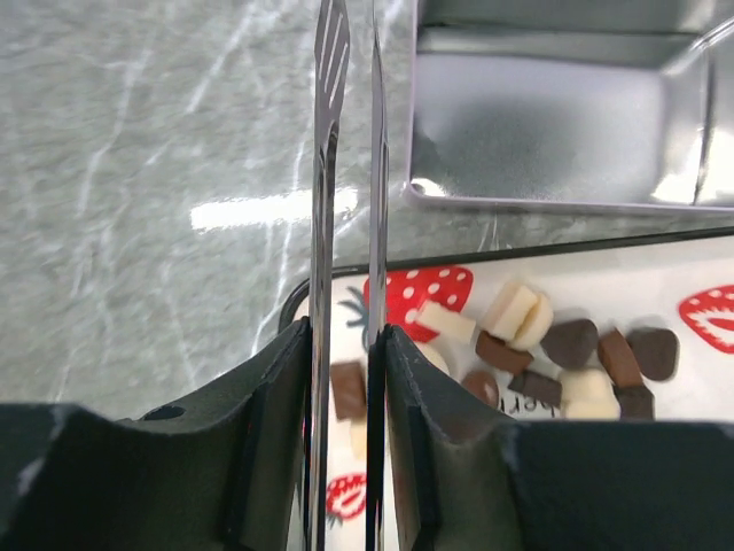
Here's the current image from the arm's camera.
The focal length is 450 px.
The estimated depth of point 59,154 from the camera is 0.301 m.
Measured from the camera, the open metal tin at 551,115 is 0.290 m away.
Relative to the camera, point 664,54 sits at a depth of 0.282 m.
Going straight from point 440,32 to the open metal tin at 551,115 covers 0.089 m.
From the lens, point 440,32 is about 0.284 m away.
